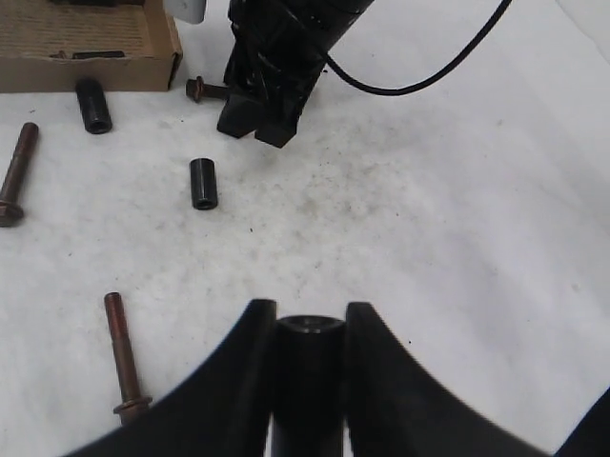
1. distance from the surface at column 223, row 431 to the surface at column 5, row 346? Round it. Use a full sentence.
The 3D distance between the surface at column 223, row 431 and the surface at column 5, row 346 comes to 25 cm.
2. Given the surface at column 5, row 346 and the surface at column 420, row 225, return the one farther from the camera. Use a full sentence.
Ranking the surface at column 5, row 346 and the surface at column 420, row 225 by depth, the farther comes out as the surface at column 420, row 225.
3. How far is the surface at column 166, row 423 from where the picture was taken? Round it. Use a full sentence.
Seen from the camera, the surface at column 166, row 423 lies at a depth of 7 cm.
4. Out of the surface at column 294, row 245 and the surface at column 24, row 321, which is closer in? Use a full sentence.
In the comparison between the surface at column 294, row 245 and the surface at column 24, row 321, the closer to the camera is the surface at column 24, row 321.
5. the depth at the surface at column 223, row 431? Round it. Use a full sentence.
The distance between the camera and the surface at column 223, row 431 comes out to 6 cm.
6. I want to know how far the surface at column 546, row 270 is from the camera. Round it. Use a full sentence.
The z-distance from the camera to the surface at column 546, row 270 is 43 cm.
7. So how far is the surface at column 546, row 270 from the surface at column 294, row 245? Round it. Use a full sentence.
Going straight from the surface at column 546, row 270 to the surface at column 294, row 245 covers 24 cm.
